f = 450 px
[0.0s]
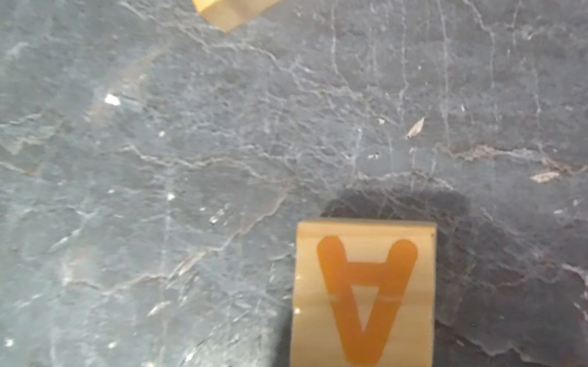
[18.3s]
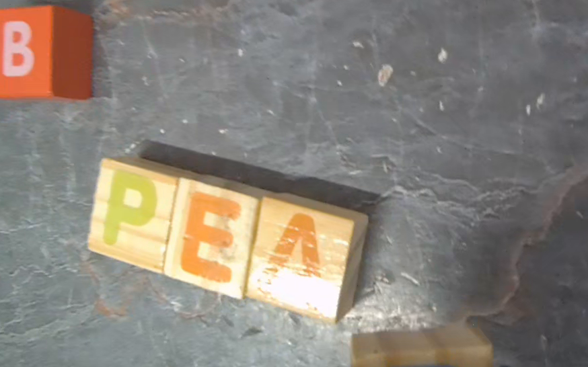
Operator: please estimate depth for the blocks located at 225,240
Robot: 15.3 centimetres.
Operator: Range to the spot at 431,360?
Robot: 9.2 centimetres.
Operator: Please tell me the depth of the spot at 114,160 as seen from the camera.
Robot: 17.3 centimetres.
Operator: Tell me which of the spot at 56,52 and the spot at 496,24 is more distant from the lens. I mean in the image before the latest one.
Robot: The spot at 56,52.
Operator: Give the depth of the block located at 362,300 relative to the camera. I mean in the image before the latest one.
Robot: 9.8 centimetres.
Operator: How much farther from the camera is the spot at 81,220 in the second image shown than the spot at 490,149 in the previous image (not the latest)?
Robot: 9.7 centimetres.
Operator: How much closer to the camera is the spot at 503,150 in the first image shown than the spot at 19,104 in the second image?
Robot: 11.0 centimetres.
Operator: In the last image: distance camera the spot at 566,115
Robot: 11.5 centimetres.
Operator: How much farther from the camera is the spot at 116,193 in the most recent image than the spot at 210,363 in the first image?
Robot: 4.6 centimetres.
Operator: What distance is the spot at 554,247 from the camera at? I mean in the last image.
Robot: 11.9 centimetres.
